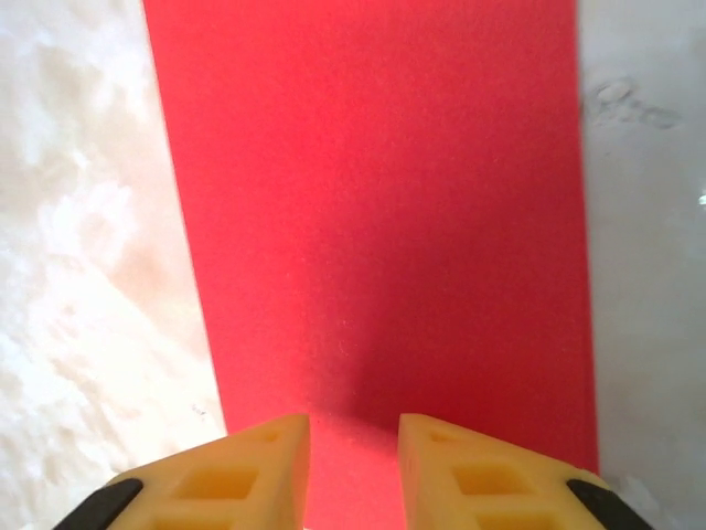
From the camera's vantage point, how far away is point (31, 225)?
0.513 ft

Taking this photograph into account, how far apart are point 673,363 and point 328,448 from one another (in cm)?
7.9

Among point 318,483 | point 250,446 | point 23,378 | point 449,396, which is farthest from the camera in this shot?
point 23,378

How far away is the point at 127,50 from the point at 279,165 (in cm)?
5.9

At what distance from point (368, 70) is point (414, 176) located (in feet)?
0.077

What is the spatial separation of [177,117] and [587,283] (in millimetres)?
105

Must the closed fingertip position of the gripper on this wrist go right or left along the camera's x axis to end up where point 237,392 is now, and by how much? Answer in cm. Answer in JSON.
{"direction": "left", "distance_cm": 3.4}

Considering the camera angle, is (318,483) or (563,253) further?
(318,483)

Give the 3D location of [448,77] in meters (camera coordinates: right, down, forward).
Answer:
(0.018, -0.036, 0.082)

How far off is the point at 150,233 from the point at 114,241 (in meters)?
0.018

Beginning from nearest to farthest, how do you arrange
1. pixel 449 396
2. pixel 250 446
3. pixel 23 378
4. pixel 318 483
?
1. pixel 250 446
2. pixel 449 396
3. pixel 318 483
4. pixel 23 378

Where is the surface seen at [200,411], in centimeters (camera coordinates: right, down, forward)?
(-4.8, 4.4, 13.5)

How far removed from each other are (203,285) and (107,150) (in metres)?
0.052

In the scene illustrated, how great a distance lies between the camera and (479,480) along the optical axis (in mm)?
71

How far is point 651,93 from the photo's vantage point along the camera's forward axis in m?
0.068

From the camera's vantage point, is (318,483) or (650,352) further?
(318,483)

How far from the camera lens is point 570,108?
74mm

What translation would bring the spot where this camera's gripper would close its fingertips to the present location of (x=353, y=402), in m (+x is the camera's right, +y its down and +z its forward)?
(-0.001, -0.003, 0.013)

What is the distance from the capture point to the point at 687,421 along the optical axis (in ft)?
0.246

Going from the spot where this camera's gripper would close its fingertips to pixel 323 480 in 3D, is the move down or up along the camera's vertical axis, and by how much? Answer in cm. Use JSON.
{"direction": "down", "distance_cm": 2.1}

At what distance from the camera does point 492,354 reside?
0.088 meters

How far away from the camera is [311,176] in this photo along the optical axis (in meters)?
0.098

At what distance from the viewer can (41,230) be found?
15.4 centimetres

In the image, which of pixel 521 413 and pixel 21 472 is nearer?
pixel 521 413

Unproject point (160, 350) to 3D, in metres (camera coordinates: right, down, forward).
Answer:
(-0.062, 0.026, 0.138)

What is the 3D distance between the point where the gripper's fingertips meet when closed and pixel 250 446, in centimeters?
2.7

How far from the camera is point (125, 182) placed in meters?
0.129
